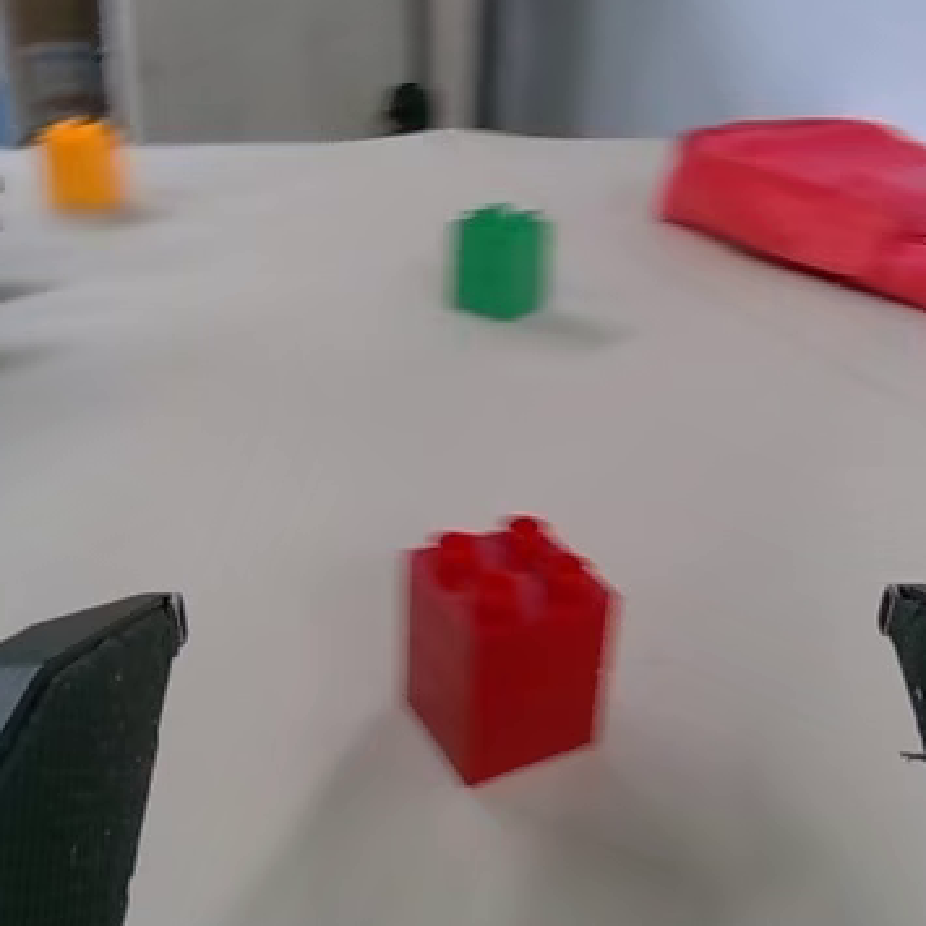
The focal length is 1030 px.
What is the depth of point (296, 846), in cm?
18.2
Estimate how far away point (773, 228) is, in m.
0.535
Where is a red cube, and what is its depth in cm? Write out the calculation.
Position in the image: (507, 650)
Endpoints: (508, 774), (514, 518)
Span in pixels = sqrt((514 - 508)^2 + (774 - 518)^2) = 256 px
Actual span: about 5.0 cm
Depth = focal length * actual span / span in pixels = 1030 * 5.0 / 256 = 20.1 cm
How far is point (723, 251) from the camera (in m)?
0.563
